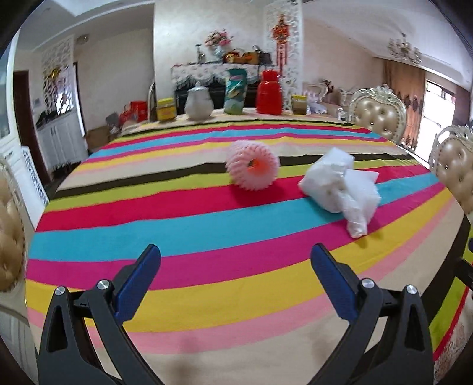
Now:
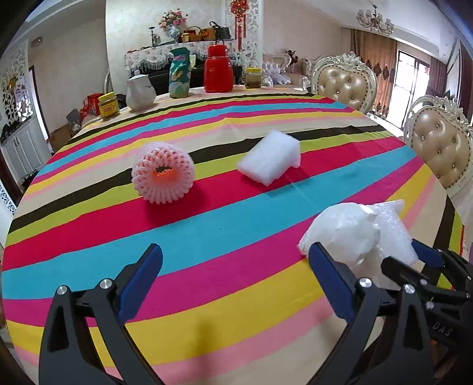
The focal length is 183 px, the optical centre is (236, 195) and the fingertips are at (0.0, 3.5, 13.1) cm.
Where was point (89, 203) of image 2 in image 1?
[167, 184]
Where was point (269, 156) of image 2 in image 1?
[331, 167]
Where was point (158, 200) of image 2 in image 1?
[248, 186]
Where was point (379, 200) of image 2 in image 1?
[409, 208]
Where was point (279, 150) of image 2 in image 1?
[339, 163]
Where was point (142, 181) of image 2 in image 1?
[237, 168]
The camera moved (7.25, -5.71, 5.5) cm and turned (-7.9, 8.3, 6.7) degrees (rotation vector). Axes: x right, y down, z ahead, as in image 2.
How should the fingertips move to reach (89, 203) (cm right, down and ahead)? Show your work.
Same point in image 1: (167, 184)
Lens distortion: too large to triangulate
Depth by eye ≈ 23.3 cm
Right of the camera ≈ -24.6 cm
Down from the camera ≈ 1.4 cm
From the fingertips = (right, down, depth) - fingertips = (-24.6, 1.4, 23.3) - (0.0, 3.5, 13.1) = (-24.6, -2.1, 10.2) cm
Between the fingers? no
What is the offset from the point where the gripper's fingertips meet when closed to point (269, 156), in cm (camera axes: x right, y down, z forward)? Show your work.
Same point in image 1: (331, 167)
Lens distortion: too large to triangulate
Depth by eye ≈ 25.1 cm
Right of the camera ≈ 4.7 cm
Down from the camera ≈ -5.5 cm
From the fingertips = (right, down, depth) - fingertips = (4.7, -5.5, 25.1) - (0.0, 3.5, 13.1) = (4.7, -9.0, 12.0) cm
Between the fingers? no
